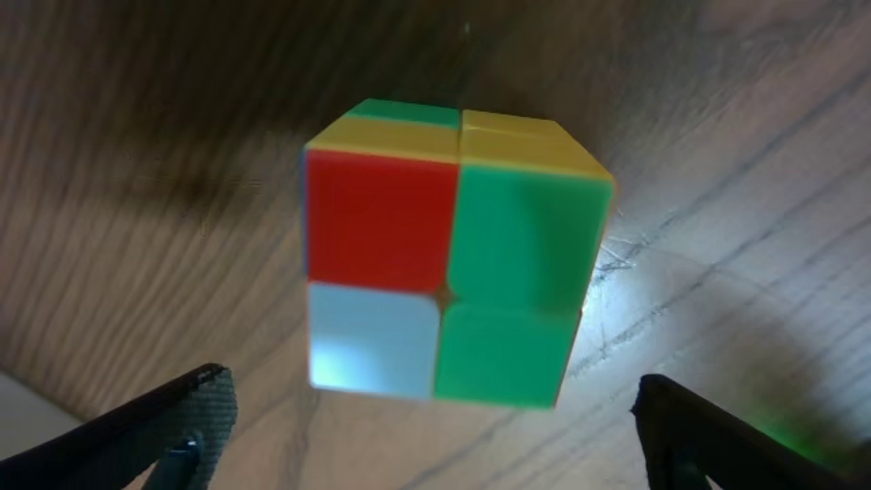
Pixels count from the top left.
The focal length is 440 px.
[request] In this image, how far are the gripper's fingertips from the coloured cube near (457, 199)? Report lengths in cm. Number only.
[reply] 4.9
